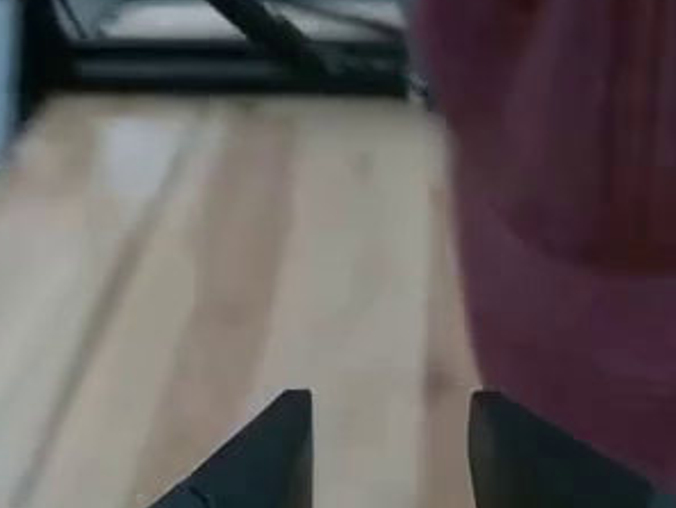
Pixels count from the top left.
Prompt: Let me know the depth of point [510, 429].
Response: The distance from the camera to point [510, 429] is 9.0 centimeters.

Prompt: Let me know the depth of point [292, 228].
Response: The distance from the camera to point [292, 228] is 47.5 centimeters.

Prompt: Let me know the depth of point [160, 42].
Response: The distance from the camera to point [160, 42] is 64.2 centimeters.

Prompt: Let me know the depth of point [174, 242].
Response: The distance from the camera to point [174, 242] is 46.9 centimeters.

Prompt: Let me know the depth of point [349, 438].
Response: The distance from the camera to point [349, 438] is 35.3 centimeters.

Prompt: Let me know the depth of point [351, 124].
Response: The distance from the camera to point [351, 124] is 56.8 centimeters.

